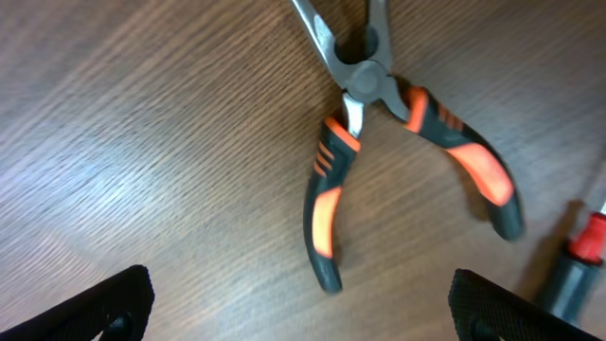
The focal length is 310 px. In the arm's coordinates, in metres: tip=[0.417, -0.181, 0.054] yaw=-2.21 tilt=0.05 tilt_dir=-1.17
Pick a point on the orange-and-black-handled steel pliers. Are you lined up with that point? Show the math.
Orange-and-black-handled steel pliers: at (365, 80)
Where the gripper would land: (297, 192)
Gap right in the picture ≈ 0.026 m
Gap up in the picture ≈ 0.055 m
Picture right, in the arm's axes = (cos(yaw), sin(yaw)) = (cos(-2.21), sin(-2.21)) = (-0.597, -0.803)
Picture up, in the arm's axes = (-sin(yaw), cos(yaw)) = (0.803, -0.597)
Move = gap right · picture right + gap up · picture up = 0.026 · (-0.597, -0.803) + 0.055 · (0.803, -0.597) = (0.029, -0.054) m
Goal = tip + move = (0.417, -0.181) + (0.029, -0.054) = (0.446, -0.235) m
Distance to move = √(0.029² + (-0.054)²) = 0.061 m
Lined up (within 0.02 m)? 0.061 ≥ 0.02, so no
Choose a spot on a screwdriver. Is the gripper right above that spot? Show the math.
Screwdriver: at (575, 273)
Where the gripper would land: (297, 192)
Gap right in the picture ≈ 0.143 m
Gap up in the picture ≈ -0.041 m
Picture right, in the arm's axes = (cos(yaw), sin(yaw)) = (cos(-2.21), sin(-2.21)) = (-0.597, -0.803)
Picture up, in the arm's axes = (-sin(yaw), cos(yaw)) = (0.803, -0.597)
Move = gap right · picture right + gap up · picture up = 0.143 · (-0.597, -0.803) + (-0.041) · (0.803, -0.597) = (-0.118, -0.090) m
Goal = tip + move = (0.417, -0.181) + (-0.118, -0.090) = (0.299, -0.271) m
Distance to move = √((-0.118)² + (-0.090)²) = 0.148 m
Lined up (within 0.02 m)? 0.148 ≥ 0.02, so no
